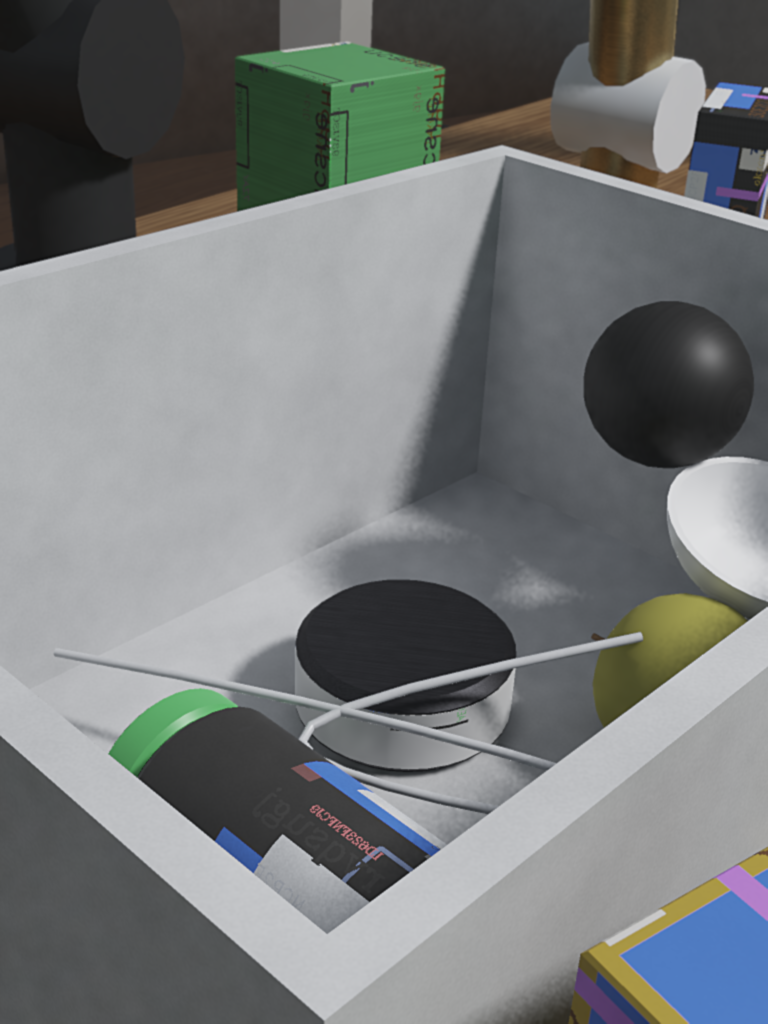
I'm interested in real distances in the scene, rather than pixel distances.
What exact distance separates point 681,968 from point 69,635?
1.210 feet

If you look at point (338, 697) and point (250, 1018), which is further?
point (338, 697)

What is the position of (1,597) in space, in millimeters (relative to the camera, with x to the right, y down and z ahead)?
(-143, 32, 495)

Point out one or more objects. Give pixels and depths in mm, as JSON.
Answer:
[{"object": "ball", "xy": [668, 384], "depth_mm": 495}]

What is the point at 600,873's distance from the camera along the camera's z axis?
0.828 feet

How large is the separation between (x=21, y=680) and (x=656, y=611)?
0.808 feet

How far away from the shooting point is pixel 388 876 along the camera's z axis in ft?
1.171

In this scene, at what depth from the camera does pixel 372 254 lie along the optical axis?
570 mm

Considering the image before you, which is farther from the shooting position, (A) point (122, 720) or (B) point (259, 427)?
(B) point (259, 427)

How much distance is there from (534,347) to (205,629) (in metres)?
0.211

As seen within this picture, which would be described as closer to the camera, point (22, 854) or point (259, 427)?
point (22, 854)

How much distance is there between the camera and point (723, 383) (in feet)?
1.634

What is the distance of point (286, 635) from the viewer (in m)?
0.561

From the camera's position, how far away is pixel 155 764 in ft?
1.313

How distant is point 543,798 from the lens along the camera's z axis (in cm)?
23.8

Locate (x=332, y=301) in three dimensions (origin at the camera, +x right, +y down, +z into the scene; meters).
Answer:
(-0.022, -0.090, 0.564)

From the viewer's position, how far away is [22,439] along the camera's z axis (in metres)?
0.474

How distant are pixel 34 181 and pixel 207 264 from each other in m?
0.328
